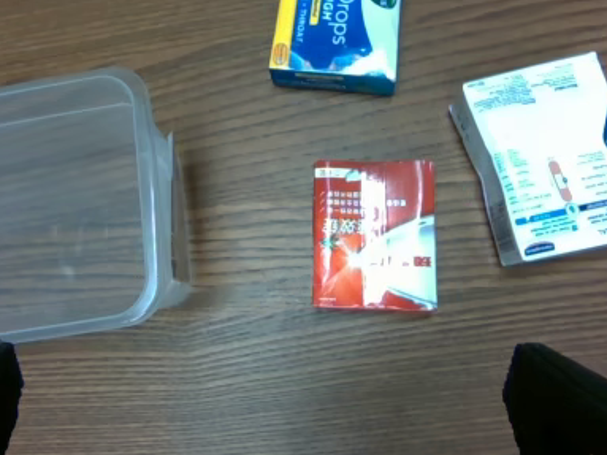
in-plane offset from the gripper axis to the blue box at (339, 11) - 5.3 centimetres to the right / 3.5 centimetres up.
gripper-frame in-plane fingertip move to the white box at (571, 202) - 17.0 centimetres to the right / 5.2 centimetres down.
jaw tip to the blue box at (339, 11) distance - 28.5 centimetres.
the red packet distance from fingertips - 22.1 centimetres.
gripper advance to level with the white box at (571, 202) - 17.8 centimetres.
